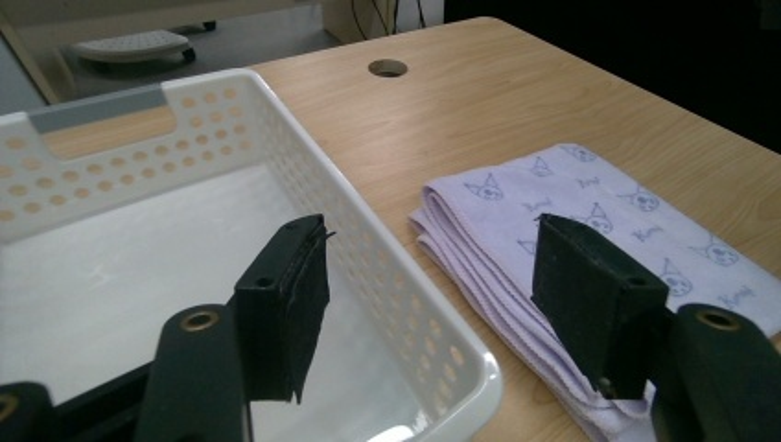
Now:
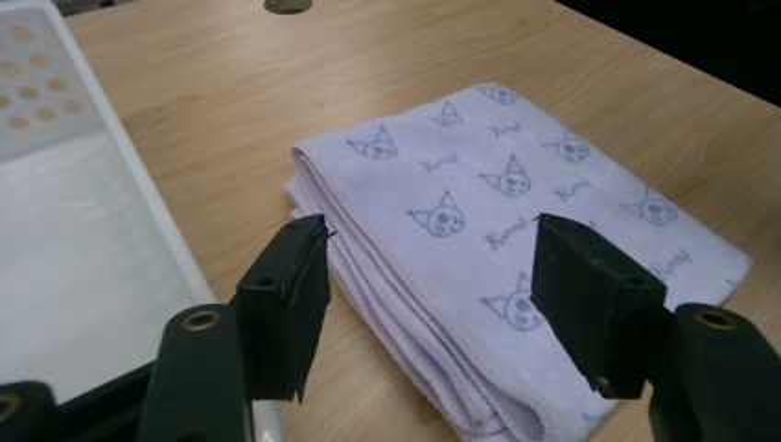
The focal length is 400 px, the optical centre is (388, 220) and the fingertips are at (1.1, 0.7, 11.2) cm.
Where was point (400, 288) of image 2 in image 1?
[519, 298]
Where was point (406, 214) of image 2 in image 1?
[516, 243]
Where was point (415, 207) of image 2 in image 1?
[523, 238]
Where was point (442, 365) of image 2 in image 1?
[562, 353]
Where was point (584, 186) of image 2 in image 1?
[657, 231]
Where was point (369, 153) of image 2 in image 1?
[482, 194]
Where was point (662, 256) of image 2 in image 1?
[728, 290]
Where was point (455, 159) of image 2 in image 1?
[549, 203]
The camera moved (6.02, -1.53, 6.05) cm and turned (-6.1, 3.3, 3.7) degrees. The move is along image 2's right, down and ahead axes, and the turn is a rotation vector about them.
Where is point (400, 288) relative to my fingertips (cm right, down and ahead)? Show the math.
In image 1: (519, 298)
Lens distortion: small
Without the rotation = (519, 298) rotated by (6.1, -3.3, -3.7) degrees = (496, 246)
Parallax in x = 496 - 400 = 96 px
Pixels from centre = 496 - 388 = 108 px
Depth = (focal length · move right - pixels from centre · move ahead) / parallax = (400 · 6.02 - 108 · 6.05) / 96 = (2408 - 653.4) / 96 = 1754.6 / 96 = 18.3 cm
Right of the camera = (x - centre x) · depth / focal length = (400 - 388) · 18.3 / 400 = 0.5 cm
Down from the camera = (y - centre y) · depth / focal length = (288 - 220) · 18.3 / 400 = 3.1 cm
Offset = (right, down, depth) - fingertips = (0.5, 3.1, 18.3) - (1.1, 0.7, 11.2) = (-0.6, 2.4, 7.1) cm
Would the fingertips close on that exact spot? no
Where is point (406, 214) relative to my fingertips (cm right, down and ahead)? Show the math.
In image 1: (516, 243)
Lens distortion: small
Without the rotation = (516, 243) rotated by (6.1, -3.3, -3.7) degrees = (491, 193)
Parallax in x = 491 - 406 = 85 px
Pixels from centre = 491 - 388 = 103 px
Depth = (focal length · move right - pixels from centre · move ahead) / parallax = (400 · 6.02 - 103 · 6.05) / 85 = (2408 - 623.15) / 85 = 1784.85 / 85 = 21.0 cm
Right of the camera = (x - centre x) · depth / focal length = (406 - 388) · 21.0 / 400 = 0.9 cm
Down from the camera = (y - centre y) · depth / focal length = (214 - 220) · 21.0 / 400 = -0.3 cm
Offset = (right, down, depth) - fingertips = (0.9, -0.3, 21.0) - (1.1, 0.7, 11.2) = (-0.2, -1.0, 9.8) cm
Would the fingertips close on that exact spot? no
